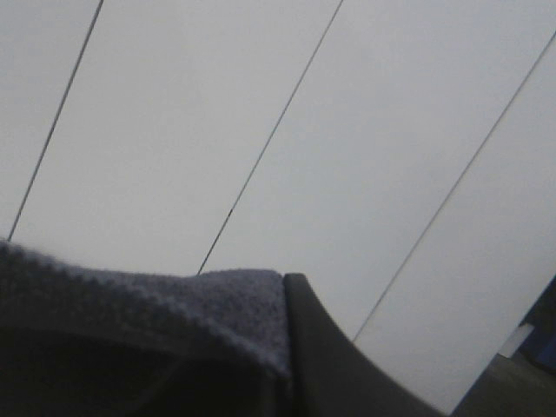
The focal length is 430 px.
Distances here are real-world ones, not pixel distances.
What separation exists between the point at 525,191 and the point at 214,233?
2.241ft

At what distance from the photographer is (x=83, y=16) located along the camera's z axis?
2.276 feet

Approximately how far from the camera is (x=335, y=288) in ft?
3.116

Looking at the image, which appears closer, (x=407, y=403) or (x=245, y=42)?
(x=407, y=403)

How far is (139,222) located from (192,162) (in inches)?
6.61

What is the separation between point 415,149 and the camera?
860mm

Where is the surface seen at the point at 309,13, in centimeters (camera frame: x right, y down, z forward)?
(5.3, -30.0, 72.9)

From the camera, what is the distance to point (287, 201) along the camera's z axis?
2.773ft

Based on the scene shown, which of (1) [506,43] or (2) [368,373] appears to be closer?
(2) [368,373]

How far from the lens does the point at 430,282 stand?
1016 mm

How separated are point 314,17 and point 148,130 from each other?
1.124 ft

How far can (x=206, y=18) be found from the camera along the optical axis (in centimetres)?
70.6

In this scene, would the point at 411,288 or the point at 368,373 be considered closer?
the point at 368,373

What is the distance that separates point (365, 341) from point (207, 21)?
0.789 metres

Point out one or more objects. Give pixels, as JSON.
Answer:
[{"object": "towel", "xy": [175, 314]}]

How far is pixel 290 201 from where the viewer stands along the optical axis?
846 millimetres

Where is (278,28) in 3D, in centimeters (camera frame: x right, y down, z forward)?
(0.0, -27.6, 72.9)

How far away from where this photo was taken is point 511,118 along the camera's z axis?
89.0cm
